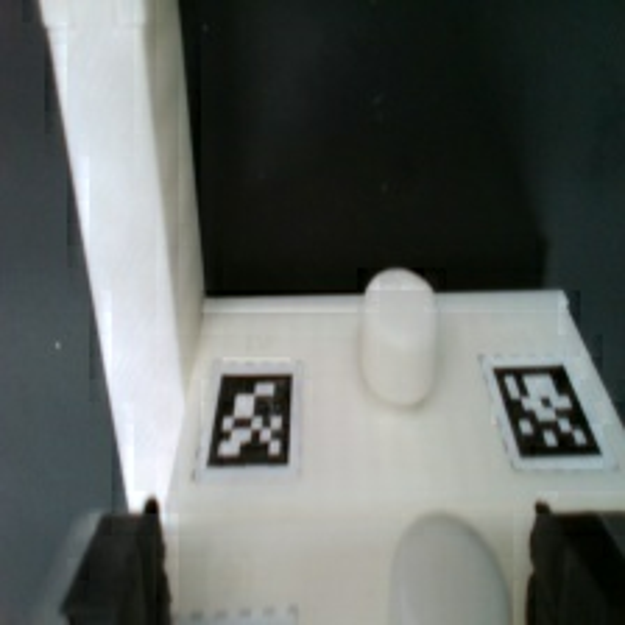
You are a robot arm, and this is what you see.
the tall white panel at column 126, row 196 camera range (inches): 3.9
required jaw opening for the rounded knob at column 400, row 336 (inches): 0.8
